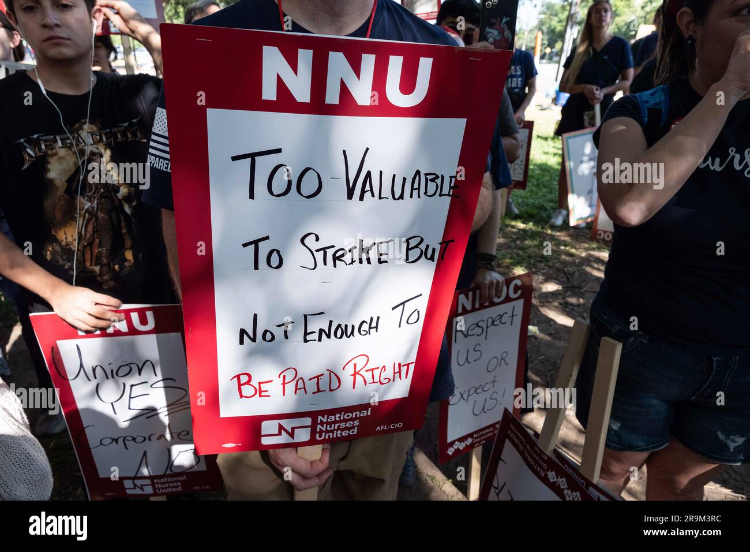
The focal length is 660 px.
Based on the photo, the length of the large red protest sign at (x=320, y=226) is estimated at 57.9 cm.
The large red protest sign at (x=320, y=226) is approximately 41.1 cm in width.
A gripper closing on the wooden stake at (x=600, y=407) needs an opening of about 3.4 cm.
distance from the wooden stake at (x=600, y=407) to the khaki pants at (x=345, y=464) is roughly 45.7 cm
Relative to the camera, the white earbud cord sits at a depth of 141.7 cm.
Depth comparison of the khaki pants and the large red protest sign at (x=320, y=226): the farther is the khaki pants.
